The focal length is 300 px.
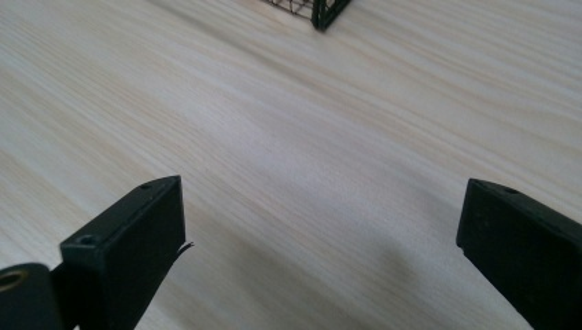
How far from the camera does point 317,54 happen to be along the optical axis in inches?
6.33

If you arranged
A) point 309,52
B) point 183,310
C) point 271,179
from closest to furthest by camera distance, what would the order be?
point 183,310
point 271,179
point 309,52

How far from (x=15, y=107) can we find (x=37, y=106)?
1.0 cm

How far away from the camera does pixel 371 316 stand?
0.11 m

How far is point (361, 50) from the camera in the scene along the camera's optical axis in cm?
16.2

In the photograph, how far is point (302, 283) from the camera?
11.4 cm

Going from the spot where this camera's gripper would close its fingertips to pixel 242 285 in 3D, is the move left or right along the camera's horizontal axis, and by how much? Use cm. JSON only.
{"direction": "left", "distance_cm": 2.7}

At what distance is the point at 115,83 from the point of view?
15.1cm

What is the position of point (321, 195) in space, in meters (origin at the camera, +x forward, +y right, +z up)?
(0.128, 0.013, -0.013)

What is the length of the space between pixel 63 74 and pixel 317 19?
13.7cm

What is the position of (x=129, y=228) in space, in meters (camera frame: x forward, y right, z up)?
(0.062, -0.034, -0.013)

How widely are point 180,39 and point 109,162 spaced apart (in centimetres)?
7.8

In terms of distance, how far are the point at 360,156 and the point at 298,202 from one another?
36 mm

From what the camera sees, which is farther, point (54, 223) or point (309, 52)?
point (309, 52)

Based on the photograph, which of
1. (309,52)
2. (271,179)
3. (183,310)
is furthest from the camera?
(309,52)

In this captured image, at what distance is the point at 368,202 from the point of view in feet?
0.42

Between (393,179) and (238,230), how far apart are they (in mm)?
70

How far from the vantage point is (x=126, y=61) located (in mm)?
157

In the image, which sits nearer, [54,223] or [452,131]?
[54,223]

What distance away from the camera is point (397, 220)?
0.12 meters

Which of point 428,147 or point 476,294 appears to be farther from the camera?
point 428,147

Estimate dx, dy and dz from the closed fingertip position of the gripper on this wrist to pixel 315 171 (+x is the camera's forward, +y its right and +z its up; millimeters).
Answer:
(21, 2, 4)

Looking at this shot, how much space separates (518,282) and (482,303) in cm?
5.3

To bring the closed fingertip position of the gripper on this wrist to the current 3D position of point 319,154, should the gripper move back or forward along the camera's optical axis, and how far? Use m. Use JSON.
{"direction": "forward", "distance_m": 0.024}

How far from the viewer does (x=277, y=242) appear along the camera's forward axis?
12.0 cm

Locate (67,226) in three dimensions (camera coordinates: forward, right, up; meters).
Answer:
(0.122, -0.091, -0.025)

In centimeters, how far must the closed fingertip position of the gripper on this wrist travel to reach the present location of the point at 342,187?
2.3
